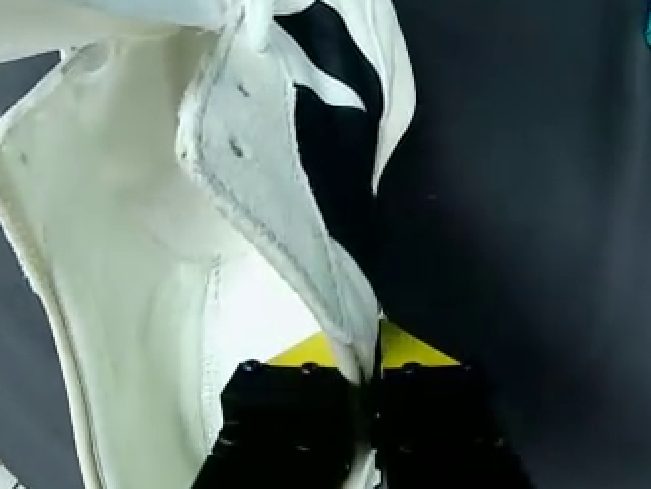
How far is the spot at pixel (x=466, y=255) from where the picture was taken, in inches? 9.0in.
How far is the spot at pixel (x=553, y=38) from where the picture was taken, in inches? 8.2in.
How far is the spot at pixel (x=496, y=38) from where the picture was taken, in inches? 8.5in.
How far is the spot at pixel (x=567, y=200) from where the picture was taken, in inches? 8.5in.
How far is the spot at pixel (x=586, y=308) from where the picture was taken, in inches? 8.6in.
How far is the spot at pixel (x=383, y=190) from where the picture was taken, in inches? 9.3in.
